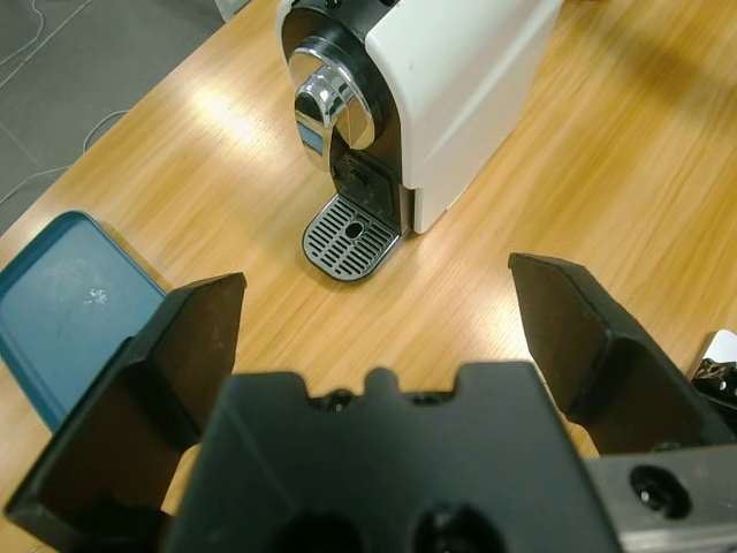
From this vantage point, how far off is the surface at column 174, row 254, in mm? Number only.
383
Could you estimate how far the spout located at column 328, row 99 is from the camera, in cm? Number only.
18.6
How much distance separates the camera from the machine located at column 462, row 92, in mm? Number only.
217
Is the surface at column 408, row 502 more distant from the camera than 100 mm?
no
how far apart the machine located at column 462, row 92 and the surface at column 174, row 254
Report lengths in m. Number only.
0.335
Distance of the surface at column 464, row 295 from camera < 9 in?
no
